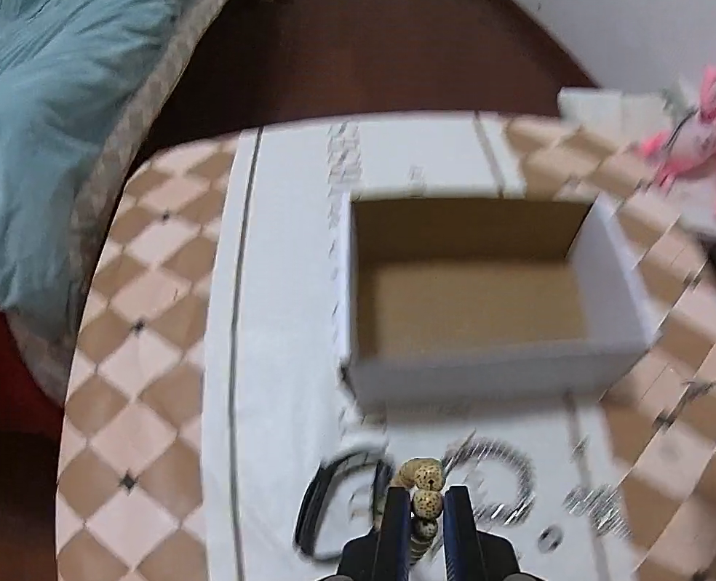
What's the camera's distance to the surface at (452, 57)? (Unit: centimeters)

Approx. 140.8 cm

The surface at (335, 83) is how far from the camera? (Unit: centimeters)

Approx. 131.9 cm

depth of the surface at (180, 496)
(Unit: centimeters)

Approx. 25.3 cm

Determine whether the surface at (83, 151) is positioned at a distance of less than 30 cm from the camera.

No

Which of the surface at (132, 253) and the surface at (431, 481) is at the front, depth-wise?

The surface at (431, 481)

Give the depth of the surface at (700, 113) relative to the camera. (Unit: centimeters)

Approx. 66.1 cm

